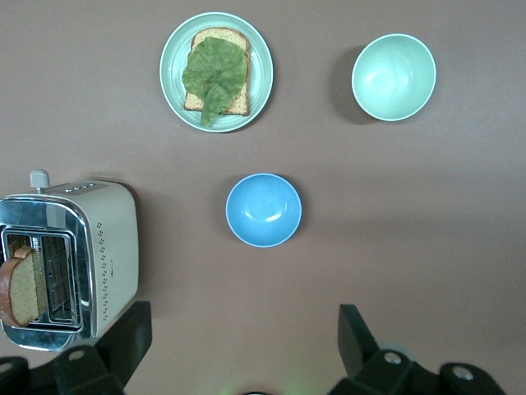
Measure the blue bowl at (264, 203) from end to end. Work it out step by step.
Physical size ≈ 13.9 cm
Opposite edges: (225, 210), (301, 210)
Size in pixels = 301 − 225 = 76 px
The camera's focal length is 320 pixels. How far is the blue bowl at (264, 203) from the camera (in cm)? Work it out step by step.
Depth = focal length × physical size ÷ size in pixels = 320 × 13.9 ÷ 76 = 58.5 cm
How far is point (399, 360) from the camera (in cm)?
10.2
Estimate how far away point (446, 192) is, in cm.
60.1
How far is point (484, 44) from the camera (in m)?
0.549
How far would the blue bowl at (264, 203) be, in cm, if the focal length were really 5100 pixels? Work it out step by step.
Depth = focal length × physical size ÷ size in pixels = 5100 × 13.9 ÷ 76 = 932.8 cm
